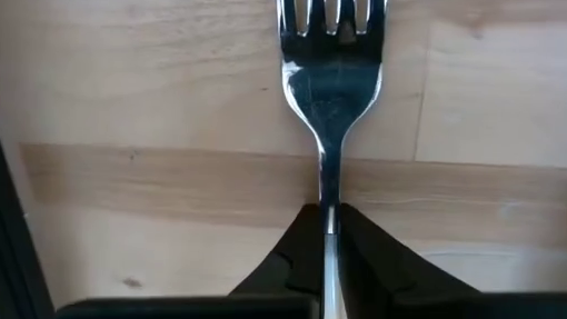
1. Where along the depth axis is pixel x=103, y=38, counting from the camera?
9.5 cm
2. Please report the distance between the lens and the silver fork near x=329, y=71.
8.8 cm
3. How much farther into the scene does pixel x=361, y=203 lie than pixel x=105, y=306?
6.7 cm
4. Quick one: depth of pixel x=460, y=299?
3.8 cm
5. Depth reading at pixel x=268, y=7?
8.6 cm
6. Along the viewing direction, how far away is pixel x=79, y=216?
12.1 cm
